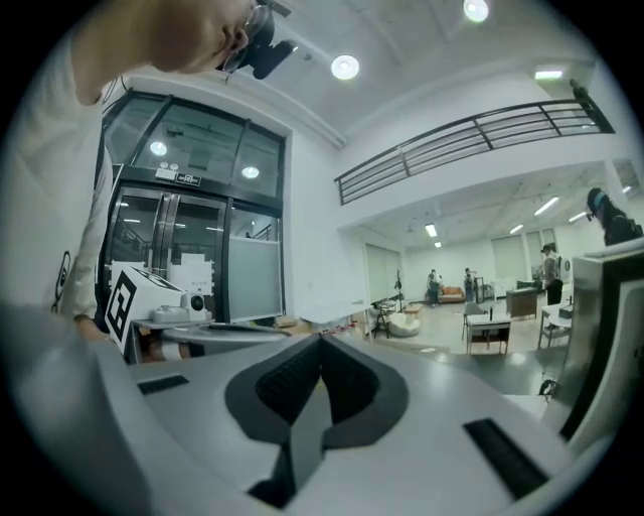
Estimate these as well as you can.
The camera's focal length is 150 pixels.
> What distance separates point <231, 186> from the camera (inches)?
79.5 in.
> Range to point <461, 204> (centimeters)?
241.7 cm.
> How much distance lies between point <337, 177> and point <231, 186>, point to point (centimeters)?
244.5 cm.
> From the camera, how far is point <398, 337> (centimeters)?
330.5 cm.
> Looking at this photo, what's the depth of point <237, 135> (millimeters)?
2217 mm.
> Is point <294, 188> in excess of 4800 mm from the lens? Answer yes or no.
No.
